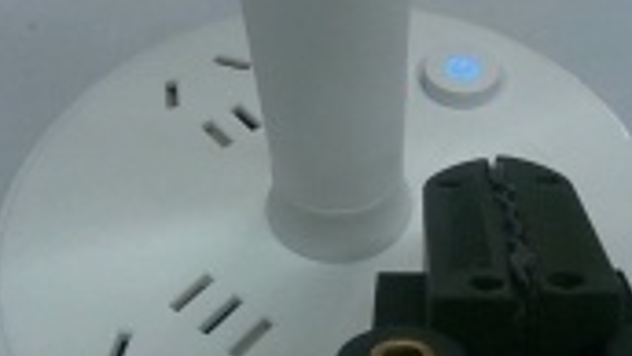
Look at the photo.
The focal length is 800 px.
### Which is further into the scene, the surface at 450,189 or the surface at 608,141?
The surface at 608,141.

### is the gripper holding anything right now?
no, nothing that can be seen

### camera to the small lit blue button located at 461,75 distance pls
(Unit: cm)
15.3 cm.

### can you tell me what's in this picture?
a black gripper is in front of a round white base with a thick white post, some slots and a small button lit up blue.

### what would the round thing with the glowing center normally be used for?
it looks like a button, normally pressed to turn a device on or off.

